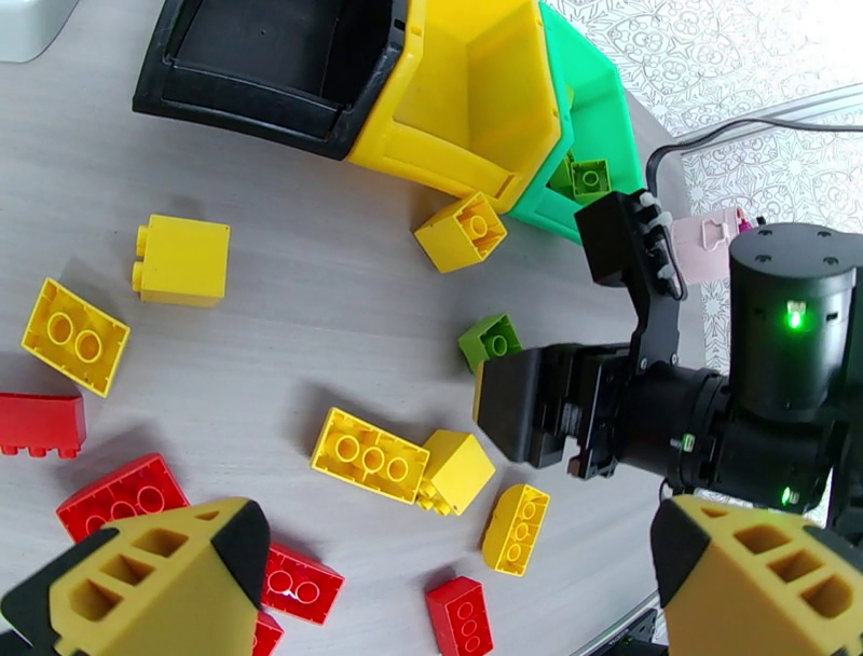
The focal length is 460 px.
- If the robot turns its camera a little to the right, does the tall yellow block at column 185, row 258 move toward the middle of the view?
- No
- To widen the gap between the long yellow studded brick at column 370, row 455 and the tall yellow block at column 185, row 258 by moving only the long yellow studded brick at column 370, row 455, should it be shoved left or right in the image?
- Right
